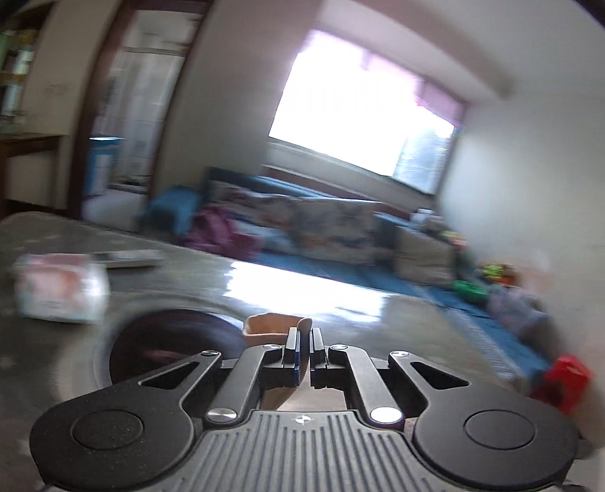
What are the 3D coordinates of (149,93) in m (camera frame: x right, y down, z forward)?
(-2.236, -2.533, 3.089)

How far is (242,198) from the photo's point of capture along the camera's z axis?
5.855 feet

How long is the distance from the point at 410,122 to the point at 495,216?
1408mm

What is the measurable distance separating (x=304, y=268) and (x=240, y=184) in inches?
29.90

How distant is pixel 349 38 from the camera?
7.117ft

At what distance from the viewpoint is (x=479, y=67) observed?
1892mm

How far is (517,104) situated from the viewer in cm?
188.7

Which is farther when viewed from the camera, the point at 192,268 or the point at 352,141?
the point at 352,141

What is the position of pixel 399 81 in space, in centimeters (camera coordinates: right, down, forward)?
(105.5, -202.0, 246.0)

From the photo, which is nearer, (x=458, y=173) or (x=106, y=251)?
(x=106, y=251)

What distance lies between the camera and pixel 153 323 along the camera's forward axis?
364 mm

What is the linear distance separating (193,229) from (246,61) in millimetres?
1295

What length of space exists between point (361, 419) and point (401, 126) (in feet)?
10.876

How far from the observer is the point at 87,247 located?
45.4cm

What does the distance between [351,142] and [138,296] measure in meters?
2.826

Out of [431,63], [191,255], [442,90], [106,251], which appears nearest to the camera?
[106,251]

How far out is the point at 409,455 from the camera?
4.6 centimetres

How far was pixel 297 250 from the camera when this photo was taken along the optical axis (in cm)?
184.4

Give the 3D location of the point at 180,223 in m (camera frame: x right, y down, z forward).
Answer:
(-0.576, -0.204, 1.229)

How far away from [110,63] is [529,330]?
3805 mm

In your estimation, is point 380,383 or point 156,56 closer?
point 380,383

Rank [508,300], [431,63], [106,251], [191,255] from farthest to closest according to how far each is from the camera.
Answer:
1. [431,63]
2. [508,300]
3. [191,255]
4. [106,251]

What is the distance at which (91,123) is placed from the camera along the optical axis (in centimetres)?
158.4
